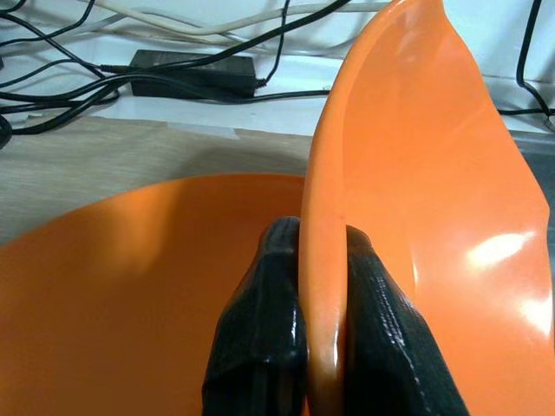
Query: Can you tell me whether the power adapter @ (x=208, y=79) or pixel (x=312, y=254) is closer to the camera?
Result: Pixel (x=312, y=254)
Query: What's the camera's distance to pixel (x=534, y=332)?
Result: 17.6 cm
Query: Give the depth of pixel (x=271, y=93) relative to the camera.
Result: 41.4 cm
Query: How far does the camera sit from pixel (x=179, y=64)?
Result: 36.9 cm
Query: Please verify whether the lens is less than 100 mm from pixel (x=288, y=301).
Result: Yes
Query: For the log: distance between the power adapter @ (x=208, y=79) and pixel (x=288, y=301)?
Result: 36.4 cm
